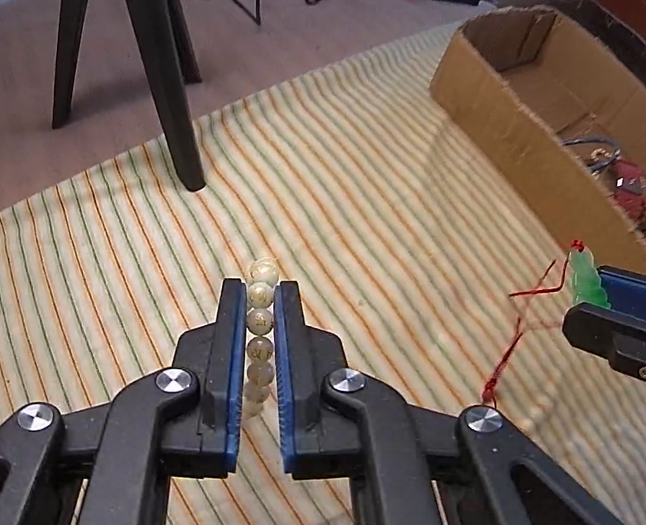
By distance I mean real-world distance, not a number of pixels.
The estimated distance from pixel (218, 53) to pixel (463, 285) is 239 millimeters.
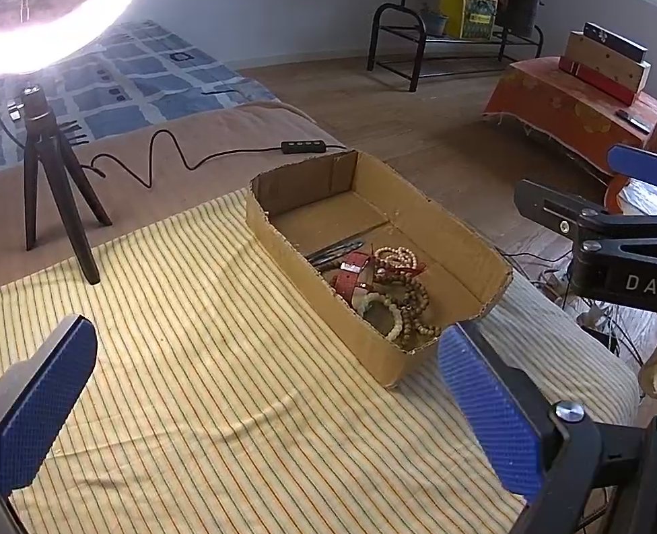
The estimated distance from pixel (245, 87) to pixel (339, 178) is 449 millimeters.
